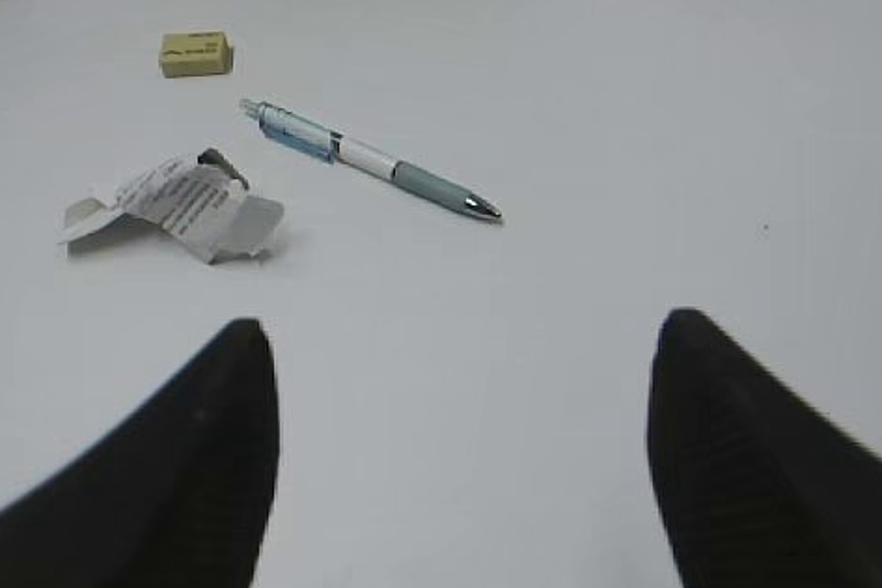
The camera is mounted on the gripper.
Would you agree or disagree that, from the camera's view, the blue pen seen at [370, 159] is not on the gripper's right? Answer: agree
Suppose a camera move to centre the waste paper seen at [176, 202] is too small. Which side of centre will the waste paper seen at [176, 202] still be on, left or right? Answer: left
